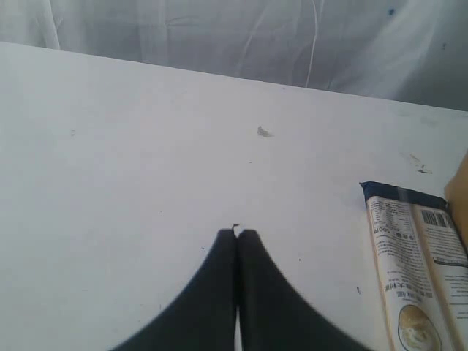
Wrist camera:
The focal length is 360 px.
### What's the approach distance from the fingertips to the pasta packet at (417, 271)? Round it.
Around 0.16 m

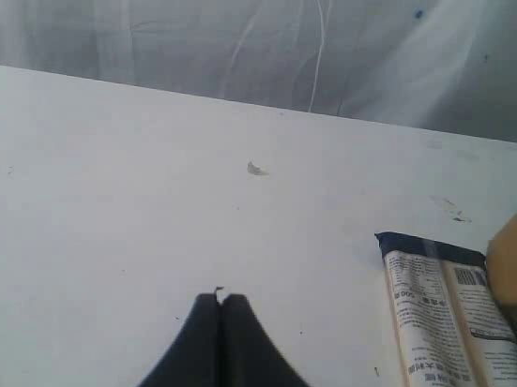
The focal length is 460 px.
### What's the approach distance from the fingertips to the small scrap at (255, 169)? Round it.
Around 0.42 m

